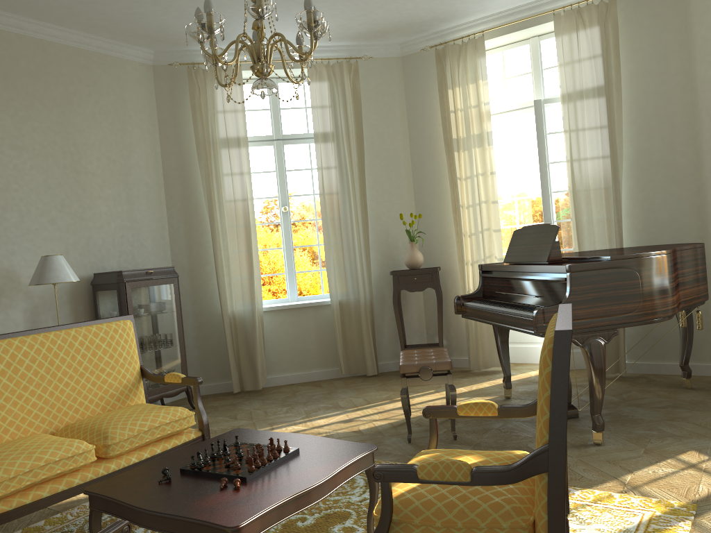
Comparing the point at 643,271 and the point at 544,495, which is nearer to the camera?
the point at 544,495

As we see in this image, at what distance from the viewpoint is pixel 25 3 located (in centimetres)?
497

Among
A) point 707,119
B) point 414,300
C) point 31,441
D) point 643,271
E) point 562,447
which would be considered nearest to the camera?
point 562,447

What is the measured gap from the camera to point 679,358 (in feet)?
18.1

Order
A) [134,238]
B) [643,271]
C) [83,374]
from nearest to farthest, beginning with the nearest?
[83,374] → [643,271] → [134,238]

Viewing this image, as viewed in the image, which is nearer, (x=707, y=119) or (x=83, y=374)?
(x=83, y=374)

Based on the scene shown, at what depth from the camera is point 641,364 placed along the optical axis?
5.67 meters

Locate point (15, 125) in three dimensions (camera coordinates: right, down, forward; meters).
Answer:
(-2.88, -1.20, 5.22)

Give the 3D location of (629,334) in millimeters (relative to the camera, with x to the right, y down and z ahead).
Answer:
(2550, 637, 5731)

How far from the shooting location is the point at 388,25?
20.3 ft

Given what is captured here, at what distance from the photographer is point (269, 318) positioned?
664cm

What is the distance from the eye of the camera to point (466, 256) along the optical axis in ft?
21.0

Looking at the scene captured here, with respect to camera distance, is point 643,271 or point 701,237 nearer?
point 643,271

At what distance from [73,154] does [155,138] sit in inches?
37.4

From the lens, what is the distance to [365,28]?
245 inches

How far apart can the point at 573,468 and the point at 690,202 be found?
3.02 m

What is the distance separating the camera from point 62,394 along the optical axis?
11.2ft

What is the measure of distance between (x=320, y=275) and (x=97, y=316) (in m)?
2.46

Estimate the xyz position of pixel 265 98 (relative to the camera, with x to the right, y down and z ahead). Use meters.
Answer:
(-1.01, -1.89, 6.94)

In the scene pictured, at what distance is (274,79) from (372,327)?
299cm

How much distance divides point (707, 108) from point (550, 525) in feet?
15.3

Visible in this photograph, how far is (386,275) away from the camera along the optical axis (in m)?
6.87

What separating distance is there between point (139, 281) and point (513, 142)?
4.03 metres
